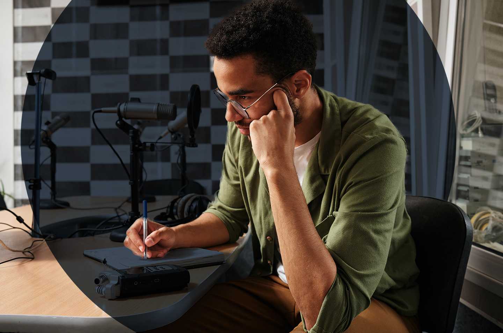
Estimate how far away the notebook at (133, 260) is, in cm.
89.8
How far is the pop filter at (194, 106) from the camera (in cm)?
139.7
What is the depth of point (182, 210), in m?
1.39
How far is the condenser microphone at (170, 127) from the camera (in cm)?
177.0
